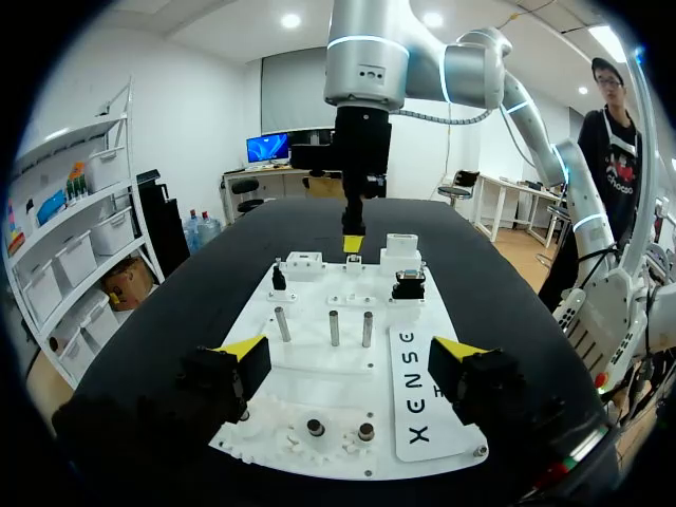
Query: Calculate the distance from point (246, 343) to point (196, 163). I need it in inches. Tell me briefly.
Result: The actual distance between point (246, 343) and point (196, 163) is close to 101.4in.
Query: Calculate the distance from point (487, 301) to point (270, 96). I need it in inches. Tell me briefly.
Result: The actual distance between point (487, 301) and point (270, 96) is close to 146.9in.
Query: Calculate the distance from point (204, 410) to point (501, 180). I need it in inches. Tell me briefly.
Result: The actual distance between point (204, 410) and point (501, 180) is close to 121.8in.
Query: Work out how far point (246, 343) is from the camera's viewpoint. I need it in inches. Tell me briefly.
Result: Point (246, 343) sits 3.5in from the camera.
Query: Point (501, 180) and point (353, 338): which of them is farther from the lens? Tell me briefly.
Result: Between point (501, 180) and point (353, 338), the object deeper in the scene is point (501, 180).
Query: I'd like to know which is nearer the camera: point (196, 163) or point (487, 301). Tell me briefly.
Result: Of point (487, 301) and point (196, 163), the one nearer the lens is point (487, 301).
